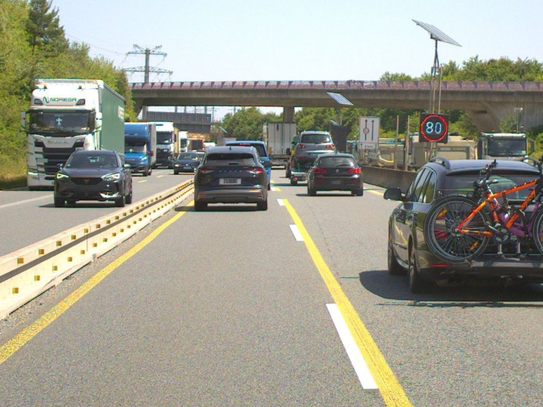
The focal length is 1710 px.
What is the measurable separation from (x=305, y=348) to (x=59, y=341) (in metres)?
1.94

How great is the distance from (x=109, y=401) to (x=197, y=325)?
4.43 m

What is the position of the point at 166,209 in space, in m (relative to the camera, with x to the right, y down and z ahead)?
(-2.17, 0.12, 35.26)

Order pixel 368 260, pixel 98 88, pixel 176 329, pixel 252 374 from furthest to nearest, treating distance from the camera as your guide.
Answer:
pixel 98 88
pixel 368 260
pixel 176 329
pixel 252 374

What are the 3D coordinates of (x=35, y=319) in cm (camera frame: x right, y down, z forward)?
(-206, 100, 1490)

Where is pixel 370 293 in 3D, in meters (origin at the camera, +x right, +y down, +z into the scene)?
(1.05, 0.95, 18.12)

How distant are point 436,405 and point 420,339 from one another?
11.6ft

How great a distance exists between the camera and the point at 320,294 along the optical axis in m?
17.8

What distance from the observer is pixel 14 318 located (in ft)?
47.7

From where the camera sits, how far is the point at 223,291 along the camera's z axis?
59.6 ft

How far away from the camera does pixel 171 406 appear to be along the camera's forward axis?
1006cm

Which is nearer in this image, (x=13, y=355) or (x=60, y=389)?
(x=60, y=389)

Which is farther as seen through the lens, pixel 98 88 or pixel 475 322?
pixel 98 88

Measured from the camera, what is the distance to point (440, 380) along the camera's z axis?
446 inches

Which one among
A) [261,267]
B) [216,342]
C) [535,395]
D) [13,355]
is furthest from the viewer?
[261,267]

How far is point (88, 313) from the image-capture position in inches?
613

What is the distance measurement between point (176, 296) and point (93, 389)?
667 centimetres

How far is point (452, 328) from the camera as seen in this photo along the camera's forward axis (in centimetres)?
1455

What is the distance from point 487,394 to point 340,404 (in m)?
1.06

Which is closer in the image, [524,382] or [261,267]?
[524,382]

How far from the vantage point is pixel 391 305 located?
1657 cm

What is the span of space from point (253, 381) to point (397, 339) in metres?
2.69

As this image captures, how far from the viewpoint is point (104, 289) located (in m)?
18.1
